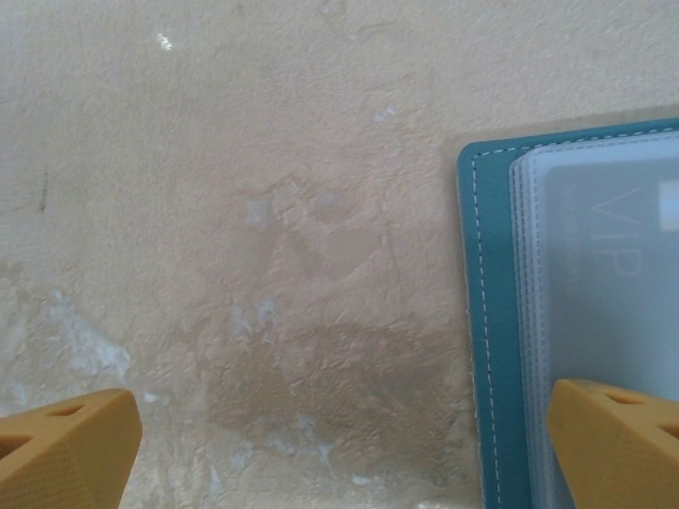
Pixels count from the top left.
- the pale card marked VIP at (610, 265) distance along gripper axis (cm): 1.5
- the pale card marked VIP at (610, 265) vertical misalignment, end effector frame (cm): up 2.7
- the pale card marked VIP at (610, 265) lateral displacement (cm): right 6.3
